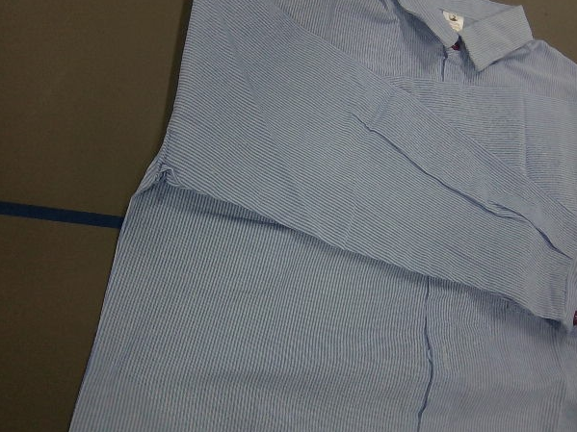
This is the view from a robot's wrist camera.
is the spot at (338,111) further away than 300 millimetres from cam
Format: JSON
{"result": true}

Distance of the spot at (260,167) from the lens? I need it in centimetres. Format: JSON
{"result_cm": 38.9}

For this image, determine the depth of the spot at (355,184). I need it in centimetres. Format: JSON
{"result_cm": 40.7}

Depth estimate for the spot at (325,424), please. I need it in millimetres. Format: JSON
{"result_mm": 352}

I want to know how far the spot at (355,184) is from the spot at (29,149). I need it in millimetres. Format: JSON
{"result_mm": 271}

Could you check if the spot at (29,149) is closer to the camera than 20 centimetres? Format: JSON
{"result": false}

